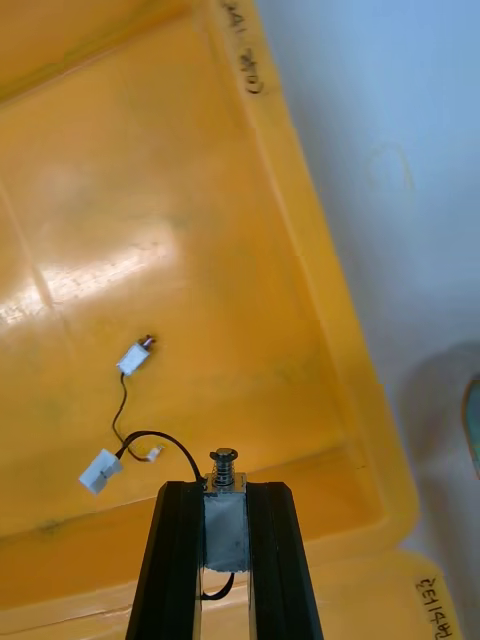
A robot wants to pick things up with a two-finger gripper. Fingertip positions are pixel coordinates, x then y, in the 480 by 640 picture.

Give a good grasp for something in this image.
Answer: [[119, 336], [158, 370]]

